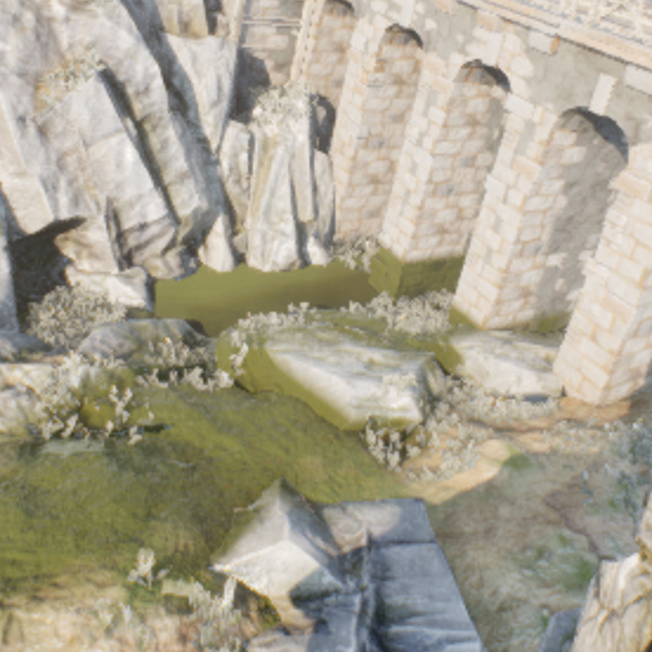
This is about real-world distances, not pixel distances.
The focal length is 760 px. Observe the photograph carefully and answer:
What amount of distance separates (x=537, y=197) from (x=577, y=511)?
21.0 feet

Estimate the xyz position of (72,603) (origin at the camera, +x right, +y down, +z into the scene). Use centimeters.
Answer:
(-318, 331, 1042)

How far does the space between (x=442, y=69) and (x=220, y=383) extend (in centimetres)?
864

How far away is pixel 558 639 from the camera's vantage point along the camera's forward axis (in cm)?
790

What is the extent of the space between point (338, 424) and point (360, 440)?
0.48 m

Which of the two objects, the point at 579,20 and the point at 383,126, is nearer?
the point at 579,20

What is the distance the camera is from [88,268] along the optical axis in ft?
59.6

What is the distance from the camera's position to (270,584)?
36.4 feet

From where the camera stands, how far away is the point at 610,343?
14.7 metres

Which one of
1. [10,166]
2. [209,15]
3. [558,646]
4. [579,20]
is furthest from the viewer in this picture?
[209,15]

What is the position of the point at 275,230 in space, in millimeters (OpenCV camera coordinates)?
(-1382, -2663, 20265)

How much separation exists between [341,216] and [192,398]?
28.7ft

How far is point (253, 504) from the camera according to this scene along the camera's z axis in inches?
489

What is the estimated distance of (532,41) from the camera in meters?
14.4

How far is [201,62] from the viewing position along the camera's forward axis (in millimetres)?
18924

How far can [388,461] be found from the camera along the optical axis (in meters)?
13.7

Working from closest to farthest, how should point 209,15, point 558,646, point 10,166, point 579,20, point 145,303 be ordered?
point 558,646 < point 579,20 < point 10,166 < point 145,303 < point 209,15

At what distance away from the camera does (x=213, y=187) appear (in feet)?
65.0

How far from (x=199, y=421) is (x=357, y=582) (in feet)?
13.6

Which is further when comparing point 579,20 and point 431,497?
point 579,20

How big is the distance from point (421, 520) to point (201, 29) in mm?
13841

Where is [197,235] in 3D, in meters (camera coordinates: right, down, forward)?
(-3.35, -2.44, 19.51)

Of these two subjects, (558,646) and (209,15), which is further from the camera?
(209,15)
